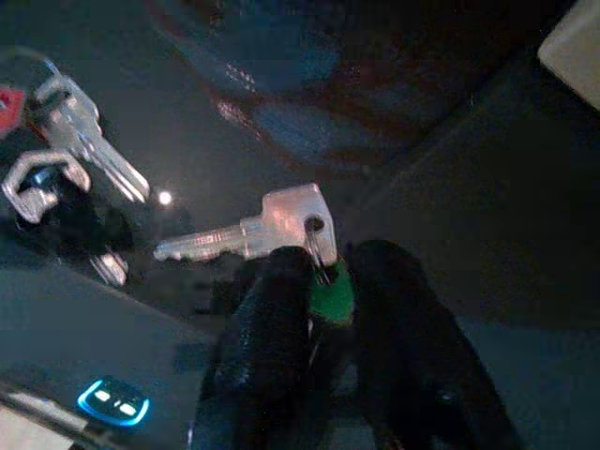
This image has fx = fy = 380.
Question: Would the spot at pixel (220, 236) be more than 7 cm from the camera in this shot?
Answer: Yes.

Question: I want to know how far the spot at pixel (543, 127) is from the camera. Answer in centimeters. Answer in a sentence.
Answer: The depth is 13.2 cm.

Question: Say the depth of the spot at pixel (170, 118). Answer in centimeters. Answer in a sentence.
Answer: I'd say 12.3 cm.

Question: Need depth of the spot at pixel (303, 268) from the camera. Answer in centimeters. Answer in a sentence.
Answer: I'd say 9.2 cm.

